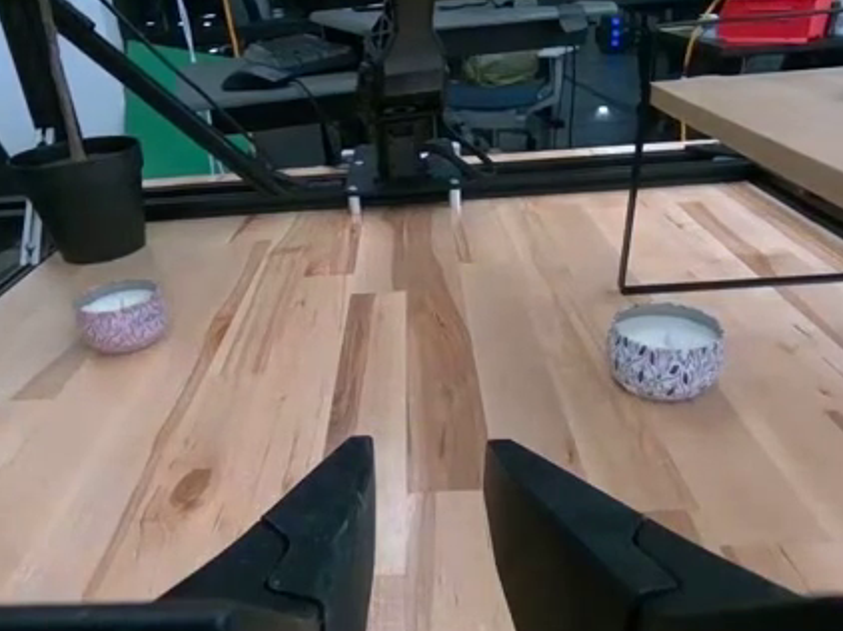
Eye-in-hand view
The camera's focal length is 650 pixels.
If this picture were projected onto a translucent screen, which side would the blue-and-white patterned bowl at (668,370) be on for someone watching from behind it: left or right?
left

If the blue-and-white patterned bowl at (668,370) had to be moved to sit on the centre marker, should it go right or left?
left

